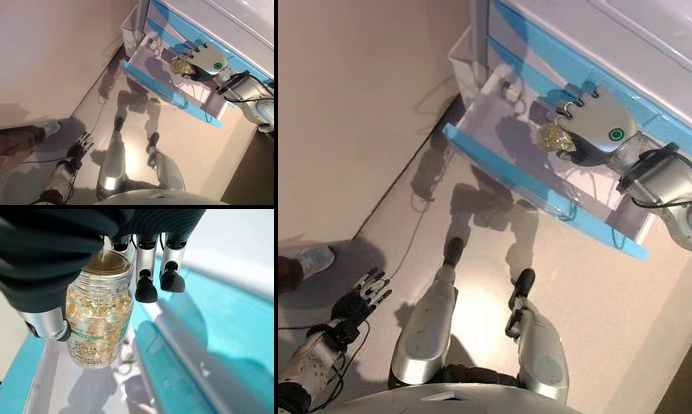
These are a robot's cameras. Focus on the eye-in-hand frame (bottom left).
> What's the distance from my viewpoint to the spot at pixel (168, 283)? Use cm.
8.7
